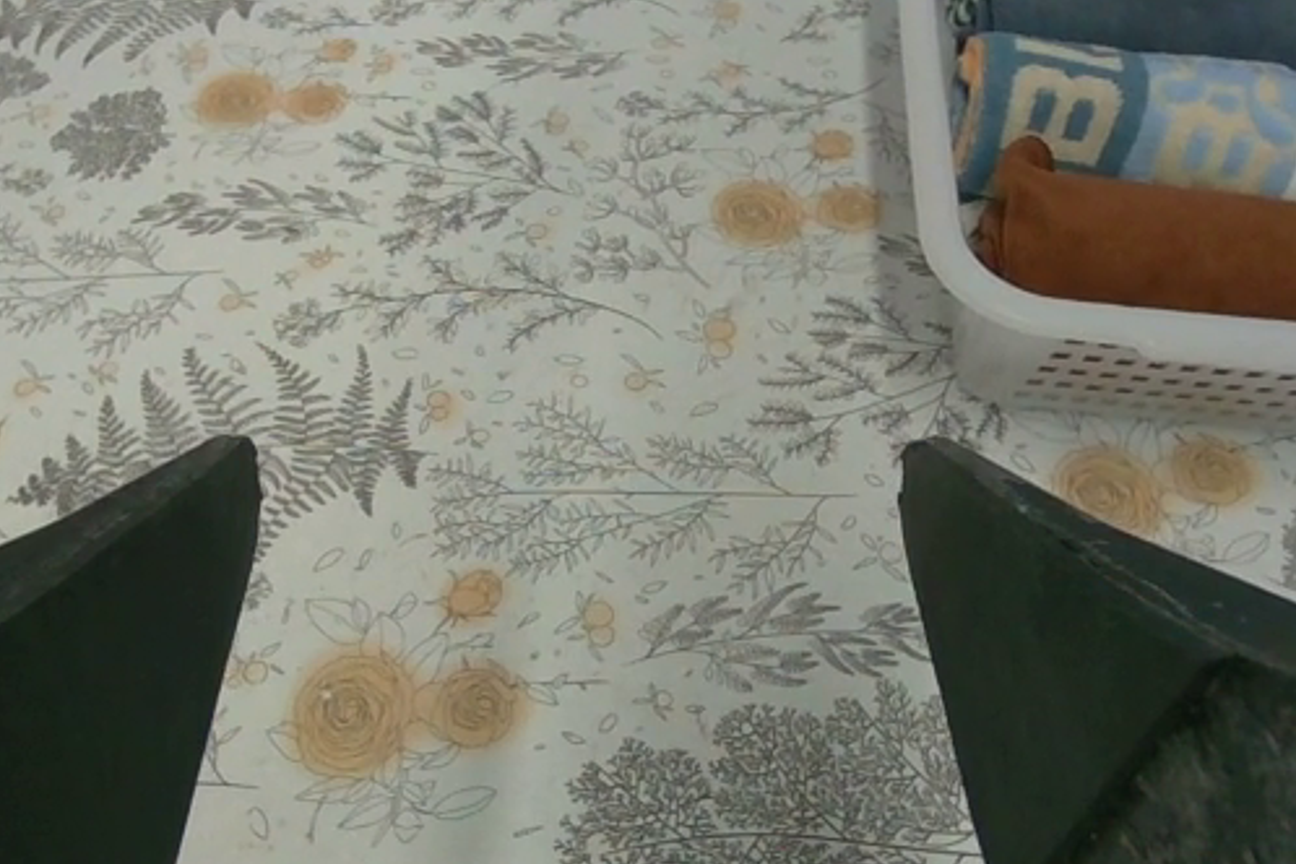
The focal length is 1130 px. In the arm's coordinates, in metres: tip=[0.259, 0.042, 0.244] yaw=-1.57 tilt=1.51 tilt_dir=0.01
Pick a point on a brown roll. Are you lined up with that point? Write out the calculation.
Brown roll: at (1089, 238)
Where the gripper would land if lowered straight down: (622, 842)
Offset right in the image ≈ 0.161 m
Offset up in the image ≈ 0.172 m
Image right, in the arm's axes = (cos(yaw), sin(yaw)) = (cos(-1.57), sin(-1.57)) = (0.001, -1.000)
Image up, in the arm's axes = (-sin(yaw), cos(yaw)) = (1.000, 0.001)
Move = offset right × image right + offset up × image up = 0.161 × (0.001, -1.000) + 0.172 × (1.000, 0.001) = (0.172, -0.161) m
New position = tip + move = (0.259, 0.042) + (0.172, -0.161) = (0.431, -0.119) m
Distance to move = √(0.172² + (-0.161)²) = 0.236 m
Lined up (within 0.02 m)? 0.236 ≥ 0.02, so no
